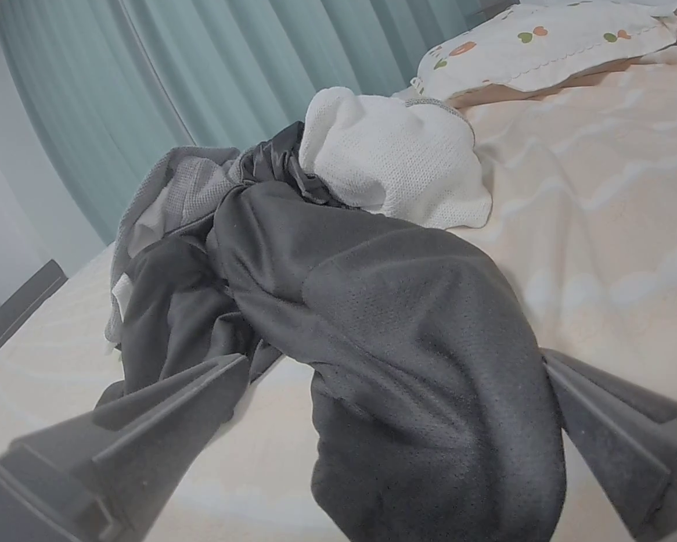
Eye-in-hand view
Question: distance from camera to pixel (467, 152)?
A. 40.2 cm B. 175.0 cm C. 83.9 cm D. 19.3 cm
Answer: D.

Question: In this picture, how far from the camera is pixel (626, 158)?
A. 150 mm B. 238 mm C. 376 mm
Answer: A.

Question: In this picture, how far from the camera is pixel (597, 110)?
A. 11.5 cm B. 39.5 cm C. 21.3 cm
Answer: C.

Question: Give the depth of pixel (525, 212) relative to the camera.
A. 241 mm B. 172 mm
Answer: B.

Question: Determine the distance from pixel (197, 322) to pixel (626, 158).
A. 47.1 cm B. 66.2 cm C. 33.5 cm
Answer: C.

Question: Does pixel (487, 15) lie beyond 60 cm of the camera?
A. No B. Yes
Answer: B.

